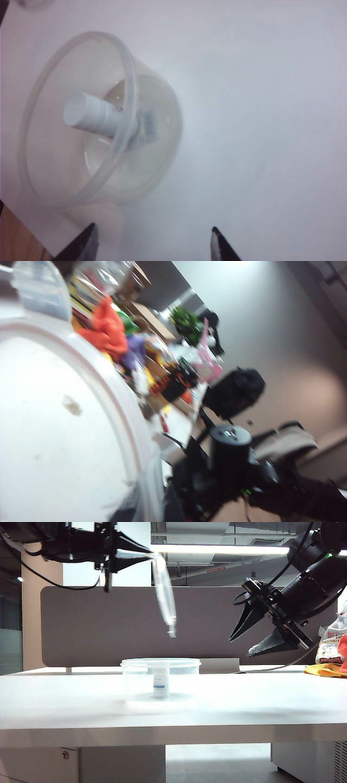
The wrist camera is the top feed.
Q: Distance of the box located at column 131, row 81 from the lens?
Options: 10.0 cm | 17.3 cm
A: 17.3 cm
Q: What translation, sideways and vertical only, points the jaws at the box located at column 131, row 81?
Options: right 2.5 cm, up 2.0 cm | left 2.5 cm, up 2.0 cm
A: left 2.5 cm, up 2.0 cm
